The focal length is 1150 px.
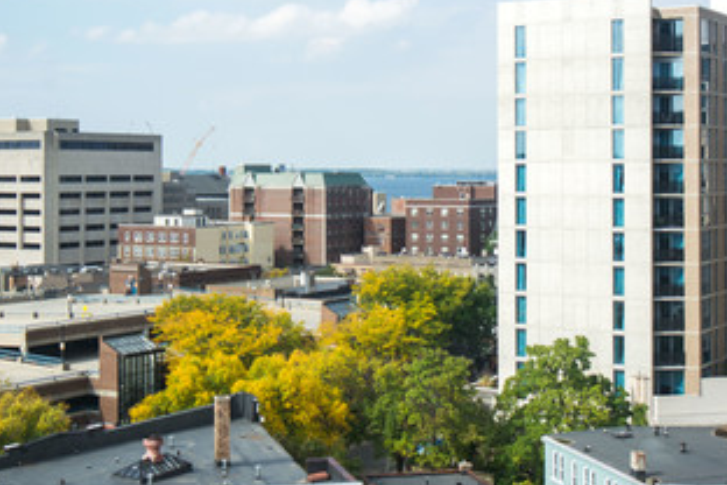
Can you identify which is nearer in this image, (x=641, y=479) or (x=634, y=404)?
(x=641, y=479)

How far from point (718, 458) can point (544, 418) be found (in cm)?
1500

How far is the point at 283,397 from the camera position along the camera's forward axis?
72967 millimetres

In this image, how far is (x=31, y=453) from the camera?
52841 mm

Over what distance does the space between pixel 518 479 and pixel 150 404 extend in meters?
24.0

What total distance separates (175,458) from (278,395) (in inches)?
825

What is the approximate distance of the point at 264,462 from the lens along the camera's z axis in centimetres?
5411

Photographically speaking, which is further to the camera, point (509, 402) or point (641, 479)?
point (509, 402)

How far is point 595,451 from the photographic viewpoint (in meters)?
60.1

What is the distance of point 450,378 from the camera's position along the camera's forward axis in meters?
74.2

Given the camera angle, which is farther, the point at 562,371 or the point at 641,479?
the point at 562,371

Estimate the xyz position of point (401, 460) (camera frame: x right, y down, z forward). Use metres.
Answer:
(2.53, 14.56, 78.39)

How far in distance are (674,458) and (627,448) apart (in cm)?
295

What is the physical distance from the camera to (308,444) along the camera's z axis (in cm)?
6875

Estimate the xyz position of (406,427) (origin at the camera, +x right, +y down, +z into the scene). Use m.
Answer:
(2.69, 11.68, 73.86)

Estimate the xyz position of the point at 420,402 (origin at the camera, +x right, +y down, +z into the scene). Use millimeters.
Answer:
(3525, 9920, 72754)

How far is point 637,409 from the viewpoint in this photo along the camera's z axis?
78.0 meters

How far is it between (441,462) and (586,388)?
10496 mm

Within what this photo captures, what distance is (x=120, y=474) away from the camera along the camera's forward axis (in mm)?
50765

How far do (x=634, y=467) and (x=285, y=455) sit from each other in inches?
647

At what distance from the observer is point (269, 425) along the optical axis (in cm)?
7091
